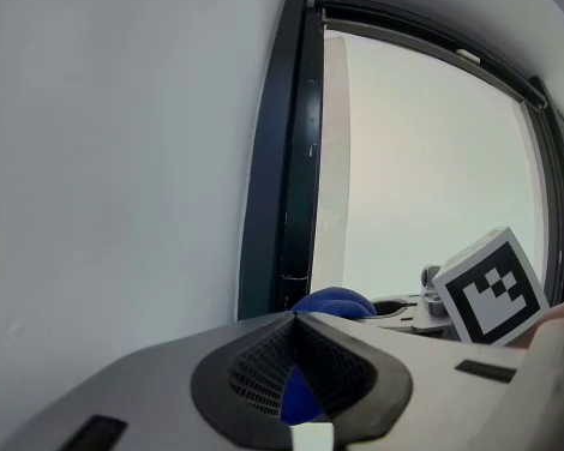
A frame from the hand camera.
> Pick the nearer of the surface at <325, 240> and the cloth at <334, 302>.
the cloth at <334, 302>
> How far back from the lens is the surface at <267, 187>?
7.7 inches
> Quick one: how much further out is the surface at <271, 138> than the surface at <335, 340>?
5.0 inches
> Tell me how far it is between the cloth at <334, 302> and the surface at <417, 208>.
10.5 inches
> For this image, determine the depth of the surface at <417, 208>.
11.4 inches
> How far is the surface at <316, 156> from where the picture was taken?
8.8 inches
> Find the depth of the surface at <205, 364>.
2.1 inches
